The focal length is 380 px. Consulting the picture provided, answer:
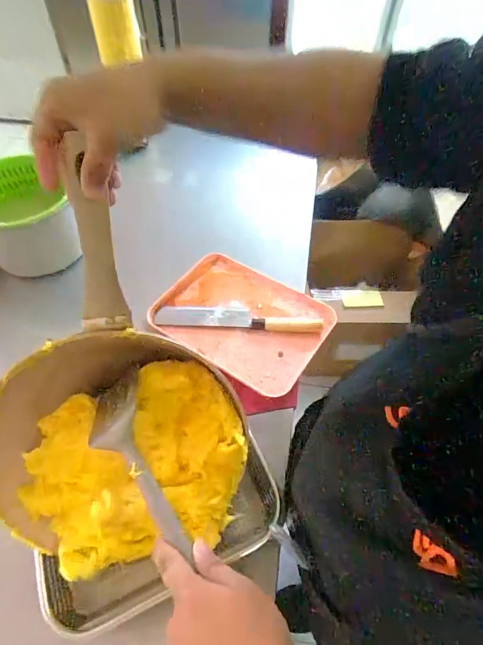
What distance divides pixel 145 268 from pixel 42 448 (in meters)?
0.433

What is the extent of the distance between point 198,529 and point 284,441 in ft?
1.150

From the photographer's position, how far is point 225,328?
68.6 centimetres

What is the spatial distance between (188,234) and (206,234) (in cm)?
3.7

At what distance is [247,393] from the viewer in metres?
0.612

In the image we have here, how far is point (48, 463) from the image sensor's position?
45.6 cm

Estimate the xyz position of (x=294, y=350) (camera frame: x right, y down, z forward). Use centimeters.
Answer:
(9.3, 4.8, 66.3)

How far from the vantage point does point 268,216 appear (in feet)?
2.471

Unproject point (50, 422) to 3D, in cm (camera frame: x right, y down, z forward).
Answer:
(-22.8, 12.0, 45.3)

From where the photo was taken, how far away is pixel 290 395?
61.3 cm

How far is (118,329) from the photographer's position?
0.397m

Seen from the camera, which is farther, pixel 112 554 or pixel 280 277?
pixel 280 277

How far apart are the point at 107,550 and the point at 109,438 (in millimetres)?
161

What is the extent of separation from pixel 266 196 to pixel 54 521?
23.61 inches

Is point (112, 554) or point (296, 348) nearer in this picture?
point (112, 554)

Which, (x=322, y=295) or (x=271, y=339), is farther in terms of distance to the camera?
(x=322, y=295)

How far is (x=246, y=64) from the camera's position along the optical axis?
358 millimetres

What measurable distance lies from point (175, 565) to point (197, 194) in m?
0.560

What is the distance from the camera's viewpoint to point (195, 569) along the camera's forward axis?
0.315 m

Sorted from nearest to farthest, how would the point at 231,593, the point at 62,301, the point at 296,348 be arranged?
1. the point at 231,593
2. the point at 296,348
3. the point at 62,301

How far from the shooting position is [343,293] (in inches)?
50.53

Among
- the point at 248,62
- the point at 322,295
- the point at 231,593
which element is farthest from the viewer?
the point at 322,295

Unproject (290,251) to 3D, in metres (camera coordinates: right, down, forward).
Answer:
(0.107, -0.157, 0.838)
